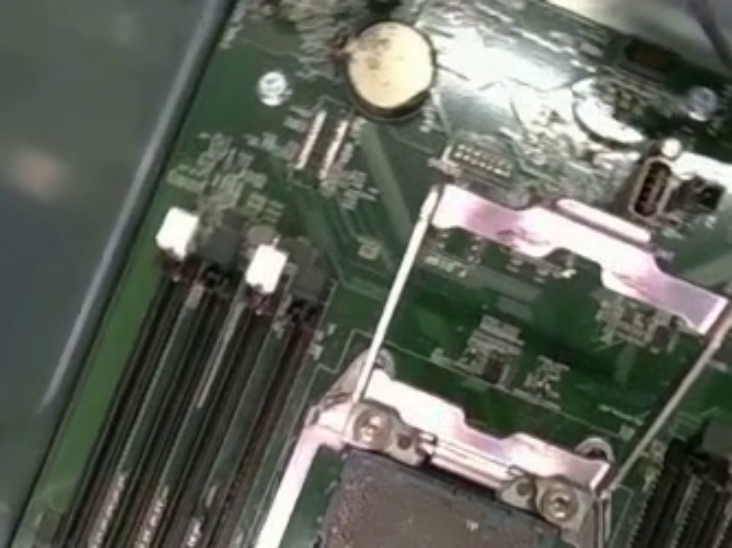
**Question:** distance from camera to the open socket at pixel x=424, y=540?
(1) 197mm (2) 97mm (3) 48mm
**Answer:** (1) 197mm

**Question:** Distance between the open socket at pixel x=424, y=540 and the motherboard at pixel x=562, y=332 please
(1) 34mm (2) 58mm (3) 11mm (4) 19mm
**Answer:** (2) 58mm

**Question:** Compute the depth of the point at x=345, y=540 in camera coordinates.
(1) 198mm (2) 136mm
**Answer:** (1) 198mm

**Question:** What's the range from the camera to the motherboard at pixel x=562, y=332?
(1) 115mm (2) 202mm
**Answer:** (2) 202mm

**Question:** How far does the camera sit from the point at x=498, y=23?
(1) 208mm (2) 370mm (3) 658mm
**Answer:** (1) 208mm

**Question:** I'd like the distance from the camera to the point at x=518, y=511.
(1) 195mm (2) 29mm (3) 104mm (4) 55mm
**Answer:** (1) 195mm

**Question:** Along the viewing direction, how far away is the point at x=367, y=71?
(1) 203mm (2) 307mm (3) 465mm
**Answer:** (1) 203mm

